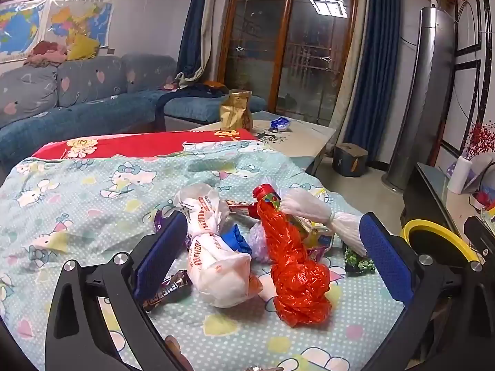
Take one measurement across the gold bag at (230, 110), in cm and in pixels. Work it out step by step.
Physical span ≈ 16.7 cm
Edge pixels: (219, 110), (249, 110)
Apparent span = 249 − 219 = 30 px
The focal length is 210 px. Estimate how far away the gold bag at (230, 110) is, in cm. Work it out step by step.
Depth = focal length × physical span / apparent span = 210 × 16.7 / 30 = 116.9 cm
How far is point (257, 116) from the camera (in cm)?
172.4
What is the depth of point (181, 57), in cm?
240.1
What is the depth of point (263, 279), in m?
0.221
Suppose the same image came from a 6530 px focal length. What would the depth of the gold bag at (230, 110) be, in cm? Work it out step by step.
Depth = focal length × physical span / apparent span = 6530 × 16.7 / 30 = 3635.0 cm
